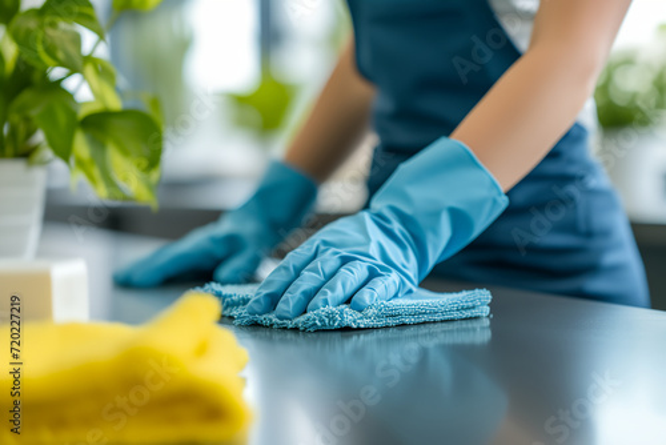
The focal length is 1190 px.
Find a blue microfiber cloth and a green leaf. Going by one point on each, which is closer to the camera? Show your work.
Blue microfiber cloth: at (365, 317), depth ≈ 98.6 cm
Green leaf: at (124, 152), depth ≈ 117.2 cm
Compare the depths: 98.6 < 117.2
Answer: blue microfiber cloth
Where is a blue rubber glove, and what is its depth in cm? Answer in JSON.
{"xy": [389, 236], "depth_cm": 111.2}
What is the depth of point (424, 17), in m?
1.385
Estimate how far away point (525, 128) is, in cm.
113.7
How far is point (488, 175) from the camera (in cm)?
111.3
